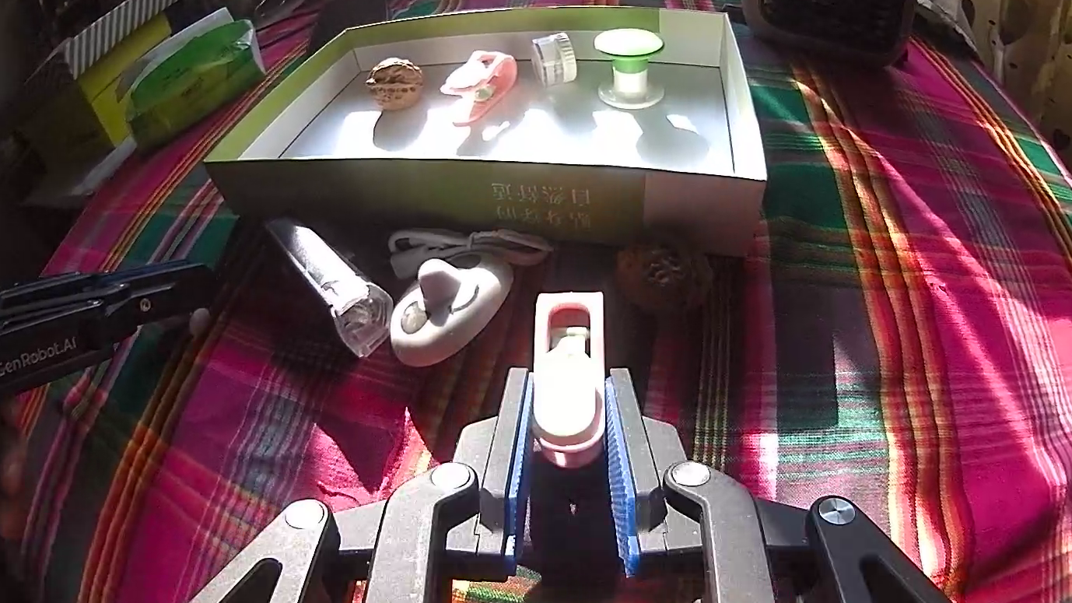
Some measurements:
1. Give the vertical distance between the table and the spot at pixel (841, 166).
0.0 inches.
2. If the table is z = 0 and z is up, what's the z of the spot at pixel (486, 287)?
0.8 inches.
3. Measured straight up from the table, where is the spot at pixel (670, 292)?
0.7 inches.
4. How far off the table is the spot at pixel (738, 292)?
0.0 inches.
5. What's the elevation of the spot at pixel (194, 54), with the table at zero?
2.0 inches.
